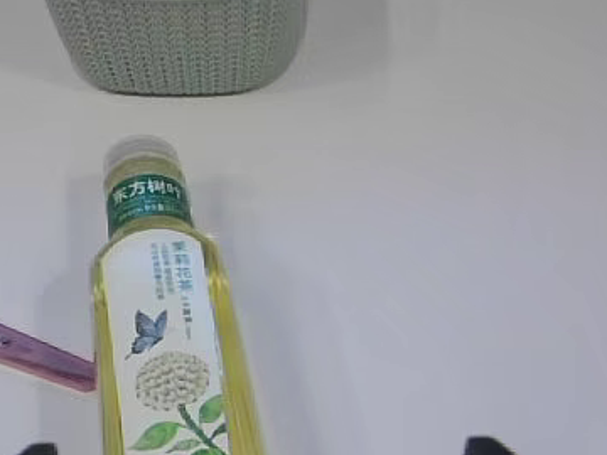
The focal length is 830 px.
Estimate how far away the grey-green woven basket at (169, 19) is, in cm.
46.6
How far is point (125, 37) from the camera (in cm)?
45.7
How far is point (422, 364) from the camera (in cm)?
39.0
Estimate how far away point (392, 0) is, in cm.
56.1
